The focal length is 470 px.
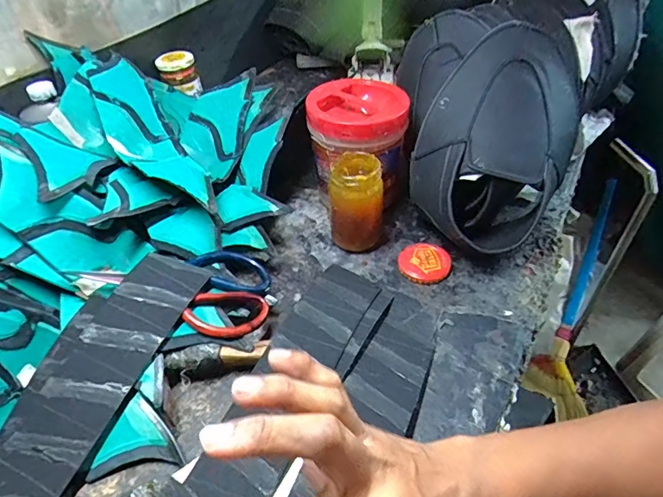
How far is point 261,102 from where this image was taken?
61.4 cm

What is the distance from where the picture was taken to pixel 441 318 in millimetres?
486

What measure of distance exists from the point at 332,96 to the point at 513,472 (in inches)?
17.59

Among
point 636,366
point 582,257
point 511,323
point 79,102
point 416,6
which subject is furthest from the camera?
point 582,257

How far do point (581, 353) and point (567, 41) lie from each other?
40.26 inches

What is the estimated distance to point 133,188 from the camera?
504 millimetres

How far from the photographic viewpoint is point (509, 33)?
53.1 centimetres

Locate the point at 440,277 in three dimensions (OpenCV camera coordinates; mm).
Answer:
(122, 32, 524)

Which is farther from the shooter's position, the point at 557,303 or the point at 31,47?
the point at 557,303

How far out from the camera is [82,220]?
466 millimetres

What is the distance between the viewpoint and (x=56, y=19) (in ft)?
2.036

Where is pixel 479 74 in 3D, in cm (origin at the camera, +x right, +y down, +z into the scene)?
(16.8, -19.7, 52.9)

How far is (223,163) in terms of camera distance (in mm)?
596

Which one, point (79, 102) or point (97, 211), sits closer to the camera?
point (97, 211)

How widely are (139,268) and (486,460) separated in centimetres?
34.9

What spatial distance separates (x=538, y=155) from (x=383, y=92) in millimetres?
197

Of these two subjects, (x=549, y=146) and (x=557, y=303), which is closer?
(x=549, y=146)

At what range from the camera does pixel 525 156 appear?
1.651ft

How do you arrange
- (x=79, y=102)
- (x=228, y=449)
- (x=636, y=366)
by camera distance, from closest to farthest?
1. (x=228, y=449)
2. (x=79, y=102)
3. (x=636, y=366)

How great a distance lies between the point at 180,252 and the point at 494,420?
0.347m

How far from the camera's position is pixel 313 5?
897 mm

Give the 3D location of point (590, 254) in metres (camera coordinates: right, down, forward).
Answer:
(0.758, 0.019, 1.368)

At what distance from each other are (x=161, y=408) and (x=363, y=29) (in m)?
0.730
